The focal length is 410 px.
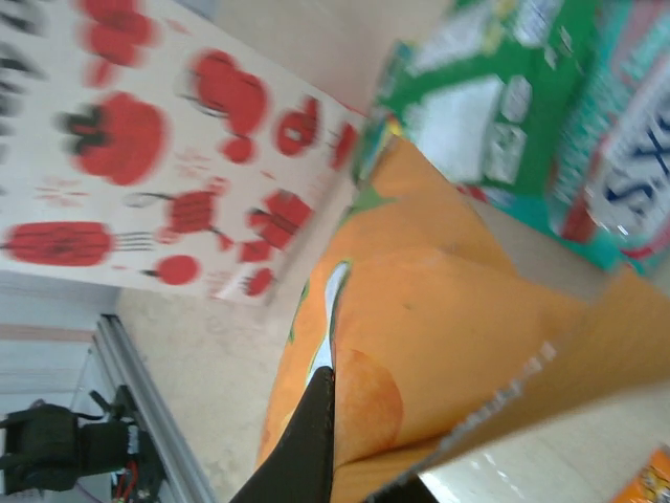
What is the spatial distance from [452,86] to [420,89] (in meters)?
0.031

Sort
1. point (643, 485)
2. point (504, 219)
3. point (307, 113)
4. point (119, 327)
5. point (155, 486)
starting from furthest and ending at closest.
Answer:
point (119, 327) → point (155, 486) → point (307, 113) → point (504, 219) → point (643, 485)

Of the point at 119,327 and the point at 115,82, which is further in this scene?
the point at 119,327

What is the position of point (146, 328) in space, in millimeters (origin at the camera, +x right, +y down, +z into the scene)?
(-285, 121, 626)

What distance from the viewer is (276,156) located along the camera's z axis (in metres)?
0.313

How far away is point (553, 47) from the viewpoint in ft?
0.690

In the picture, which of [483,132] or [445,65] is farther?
[445,65]

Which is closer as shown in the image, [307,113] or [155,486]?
[307,113]

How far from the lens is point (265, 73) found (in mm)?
284

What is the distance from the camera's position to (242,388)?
41.8 cm

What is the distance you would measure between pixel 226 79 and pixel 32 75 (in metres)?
0.105

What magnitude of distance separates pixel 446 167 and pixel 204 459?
1.309ft

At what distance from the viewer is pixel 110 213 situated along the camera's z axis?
267 mm

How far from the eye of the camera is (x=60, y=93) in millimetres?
216

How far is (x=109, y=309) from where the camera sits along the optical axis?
80.8 centimetres

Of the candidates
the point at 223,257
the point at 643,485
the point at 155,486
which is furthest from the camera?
the point at 155,486

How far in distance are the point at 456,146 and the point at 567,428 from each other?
6.27 inches

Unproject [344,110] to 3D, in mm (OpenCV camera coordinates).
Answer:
(10, -115, 343)

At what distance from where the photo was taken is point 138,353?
24.64 inches

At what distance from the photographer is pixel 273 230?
351 millimetres

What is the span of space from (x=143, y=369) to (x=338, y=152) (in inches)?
18.14

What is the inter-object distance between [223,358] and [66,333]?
50.0cm

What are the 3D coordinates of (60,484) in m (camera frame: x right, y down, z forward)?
(-0.321, 0.278, 0.483)
